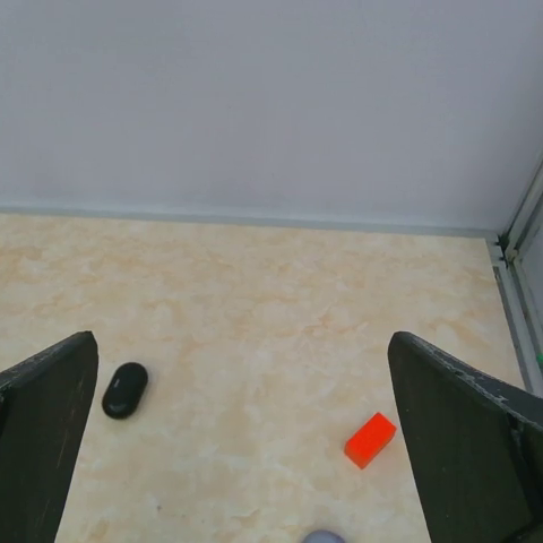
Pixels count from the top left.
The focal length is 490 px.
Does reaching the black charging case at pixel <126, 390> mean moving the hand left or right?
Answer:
Left for the black charging case at pixel <126, 390>.
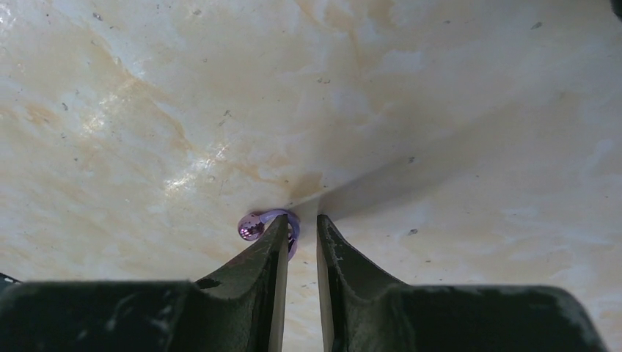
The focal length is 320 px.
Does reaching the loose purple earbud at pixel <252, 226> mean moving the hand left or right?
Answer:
Left for the loose purple earbud at pixel <252, 226>.
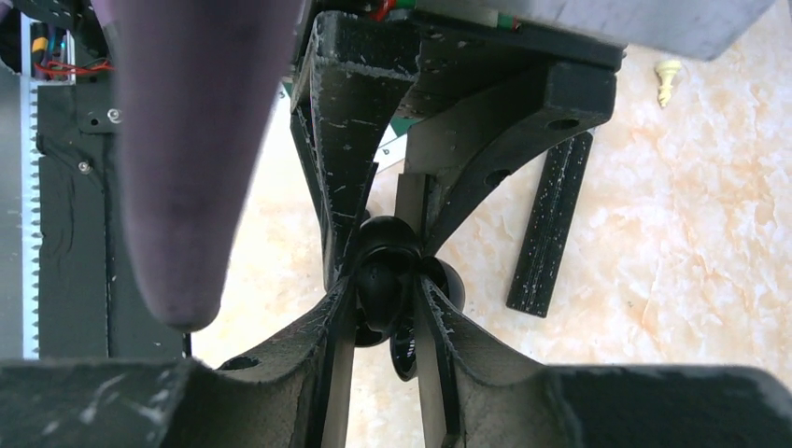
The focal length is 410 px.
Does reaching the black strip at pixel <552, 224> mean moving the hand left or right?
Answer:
Right for the black strip at pixel <552, 224>.
